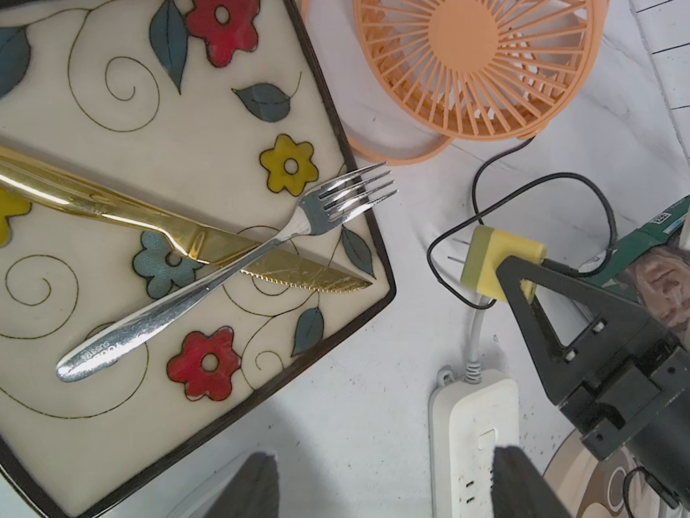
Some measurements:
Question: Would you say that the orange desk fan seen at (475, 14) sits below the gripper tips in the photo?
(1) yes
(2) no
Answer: (2) no

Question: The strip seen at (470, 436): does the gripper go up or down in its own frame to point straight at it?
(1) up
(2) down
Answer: (2) down

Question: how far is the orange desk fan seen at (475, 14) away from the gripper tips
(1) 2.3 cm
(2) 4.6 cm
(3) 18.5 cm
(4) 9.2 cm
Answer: (3) 18.5 cm

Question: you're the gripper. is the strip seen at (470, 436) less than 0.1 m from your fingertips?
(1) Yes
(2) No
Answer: (2) No

